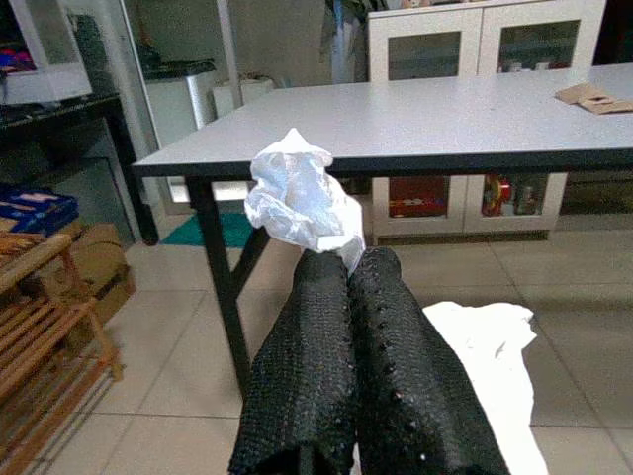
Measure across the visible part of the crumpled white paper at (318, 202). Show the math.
Physical span ≈ 3.2 cm
Edges: (250, 165), (362, 227)
Span in pixels = √((362 − 250)² + (227 − 165)²) = 128 px
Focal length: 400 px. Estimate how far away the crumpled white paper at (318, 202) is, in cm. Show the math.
Distance = focal length × physical span ÷ span in pixels = 400 × 3.2 ÷ 128 = 10.0 cm
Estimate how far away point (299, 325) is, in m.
0.063
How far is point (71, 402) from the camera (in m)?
0.978
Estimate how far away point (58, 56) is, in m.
1.263
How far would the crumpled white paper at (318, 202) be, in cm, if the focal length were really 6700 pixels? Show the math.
Distance = focal length × physical span ÷ span in pixels = 6700 × 3.2 ÷ 128 = 167.5 cm
